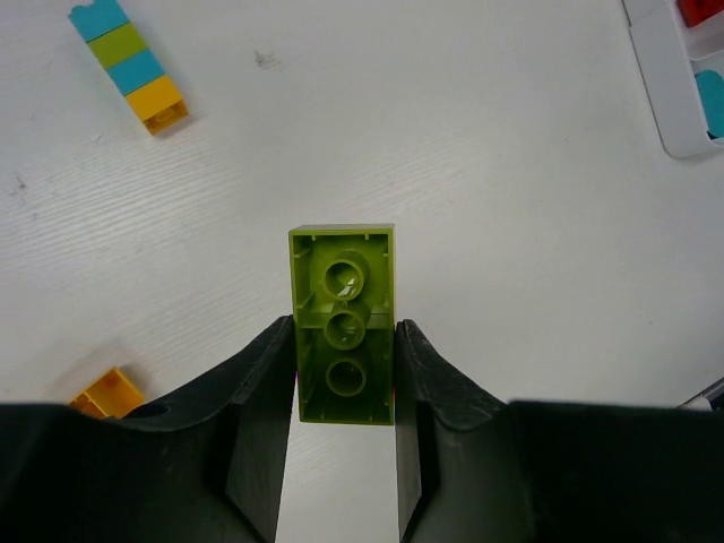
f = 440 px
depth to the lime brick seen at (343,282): 0.139m
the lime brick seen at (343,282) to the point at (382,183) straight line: 0.233m
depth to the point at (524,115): 0.386m
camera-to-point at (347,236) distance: 0.139m
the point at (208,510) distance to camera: 0.068m
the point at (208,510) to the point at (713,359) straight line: 0.535m
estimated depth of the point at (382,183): 0.357m
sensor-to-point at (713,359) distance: 0.440m
